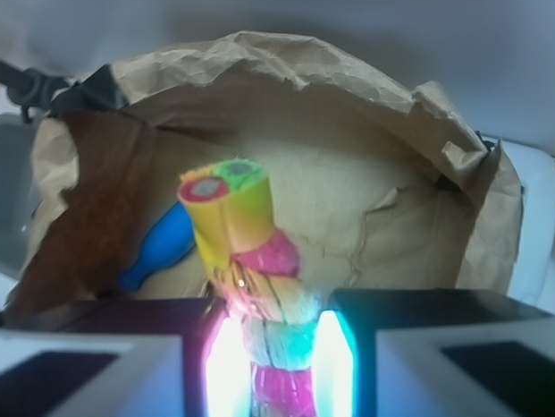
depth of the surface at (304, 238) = 9.0 in.
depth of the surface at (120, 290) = 9.3 in.
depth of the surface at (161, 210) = 9.5 in.
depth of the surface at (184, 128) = 9.4 in.
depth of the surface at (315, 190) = 9.2 in.
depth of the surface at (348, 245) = 8.8 in.
